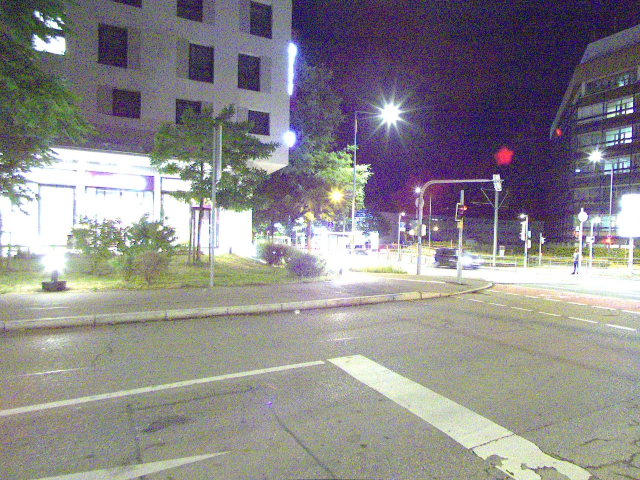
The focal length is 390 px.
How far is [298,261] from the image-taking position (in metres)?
12.3

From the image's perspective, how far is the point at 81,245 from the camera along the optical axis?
10440 millimetres

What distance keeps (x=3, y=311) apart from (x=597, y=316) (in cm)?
1078

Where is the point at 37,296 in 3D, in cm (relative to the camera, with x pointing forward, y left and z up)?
(730, 511, -99)

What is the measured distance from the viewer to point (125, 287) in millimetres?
8743

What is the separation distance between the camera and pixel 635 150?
5072 cm

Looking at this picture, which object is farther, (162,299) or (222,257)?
(222,257)

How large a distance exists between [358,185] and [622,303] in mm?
25559

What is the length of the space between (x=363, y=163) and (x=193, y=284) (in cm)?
2559

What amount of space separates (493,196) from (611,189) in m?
28.2

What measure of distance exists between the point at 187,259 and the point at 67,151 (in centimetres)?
736

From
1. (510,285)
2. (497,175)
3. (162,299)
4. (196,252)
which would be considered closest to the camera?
(162,299)

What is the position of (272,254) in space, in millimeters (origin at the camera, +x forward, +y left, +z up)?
(17550, 2091, -609)

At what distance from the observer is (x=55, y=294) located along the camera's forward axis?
757 cm

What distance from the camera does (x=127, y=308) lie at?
6.88 m

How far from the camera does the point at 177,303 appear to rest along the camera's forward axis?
7.36 m

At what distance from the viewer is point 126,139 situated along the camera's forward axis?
756 inches

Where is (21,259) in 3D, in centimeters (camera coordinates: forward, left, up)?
(1277, 944, -60)

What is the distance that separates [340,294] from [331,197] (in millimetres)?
22553

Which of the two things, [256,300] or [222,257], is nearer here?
[256,300]

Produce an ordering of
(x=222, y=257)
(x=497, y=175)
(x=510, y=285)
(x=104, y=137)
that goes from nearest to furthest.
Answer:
(x=510, y=285) → (x=222, y=257) → (x=104, y=137) → (x=497, y=175)

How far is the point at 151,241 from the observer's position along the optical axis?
444 inches

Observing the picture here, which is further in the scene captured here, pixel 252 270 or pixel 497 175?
pixel 497 175
